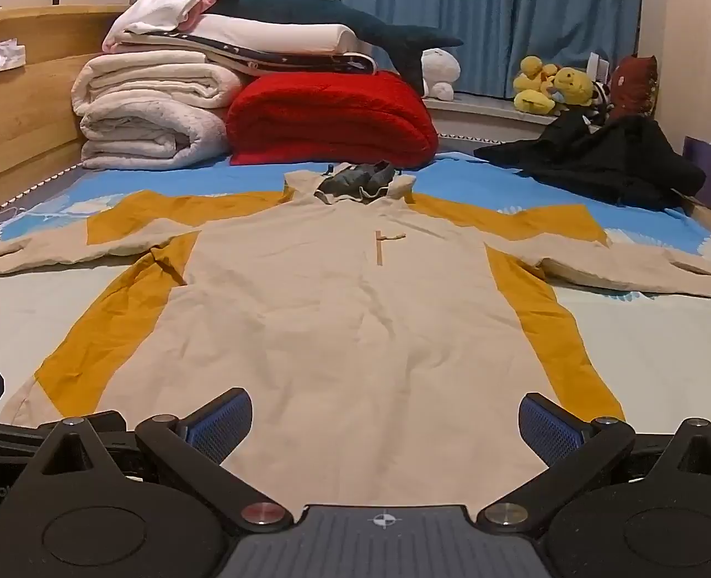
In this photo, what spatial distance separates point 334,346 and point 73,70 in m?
1.47

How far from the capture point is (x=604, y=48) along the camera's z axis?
1.74m

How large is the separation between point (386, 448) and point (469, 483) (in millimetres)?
76

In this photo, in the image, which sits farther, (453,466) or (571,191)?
(571,191)

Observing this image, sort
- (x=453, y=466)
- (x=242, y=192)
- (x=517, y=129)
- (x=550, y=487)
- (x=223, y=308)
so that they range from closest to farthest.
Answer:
(x=550, y=487) < (x=453, y=466) < (x=223, y=308) < (x=242, y=192) < (x=517, y=129)

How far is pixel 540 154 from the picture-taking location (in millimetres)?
1201

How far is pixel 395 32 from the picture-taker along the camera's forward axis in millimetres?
1097

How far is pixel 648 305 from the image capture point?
521mm

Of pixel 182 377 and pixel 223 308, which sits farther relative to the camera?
pixel 223 308

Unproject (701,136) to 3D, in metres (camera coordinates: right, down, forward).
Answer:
(1.464, -0.675, 1.216)

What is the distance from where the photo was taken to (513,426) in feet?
1.14

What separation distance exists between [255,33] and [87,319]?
3.352 ft

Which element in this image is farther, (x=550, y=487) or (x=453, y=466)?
(x=453, y=466)

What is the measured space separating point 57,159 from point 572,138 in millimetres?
1753

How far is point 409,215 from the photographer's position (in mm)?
754

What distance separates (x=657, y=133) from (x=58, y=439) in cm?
134.8

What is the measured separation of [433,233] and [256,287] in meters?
0.32

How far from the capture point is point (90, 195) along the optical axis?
37.64 inches

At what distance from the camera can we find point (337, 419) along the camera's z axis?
0.36 meters

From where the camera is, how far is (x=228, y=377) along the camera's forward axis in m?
0.40

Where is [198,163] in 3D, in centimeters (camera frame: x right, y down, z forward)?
(-48.3, -38.2, 116.1)

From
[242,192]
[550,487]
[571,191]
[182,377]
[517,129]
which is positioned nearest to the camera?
[550,487]

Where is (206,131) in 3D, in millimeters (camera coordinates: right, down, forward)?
(-435, -450, 1074)
